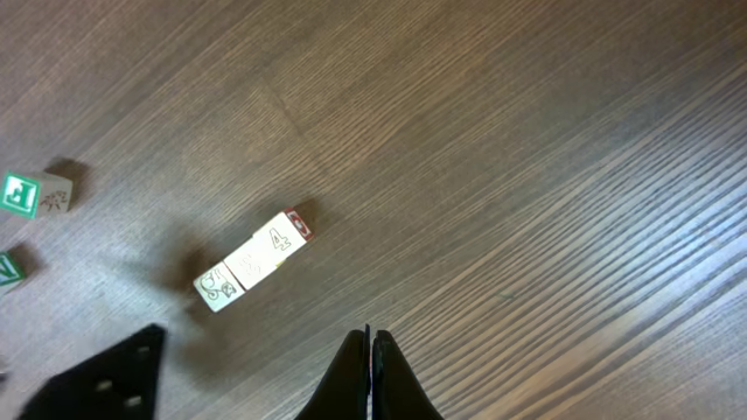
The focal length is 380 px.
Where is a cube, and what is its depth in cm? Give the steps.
Pixel: (37, 191)
Opposite edges: (30, 218), (41, 172)
Span in pixels = sqrt((41 - 30)^2 + (218 - 172)^2) = 47 px
Actual span ≈ 3.6 cm
Distance from the camera = focal length * actual span / span in pixels = 380 * 3.6 / 47 = 29.1 cm
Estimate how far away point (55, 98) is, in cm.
31.0
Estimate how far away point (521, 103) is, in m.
0.290
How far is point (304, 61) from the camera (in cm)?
29.6
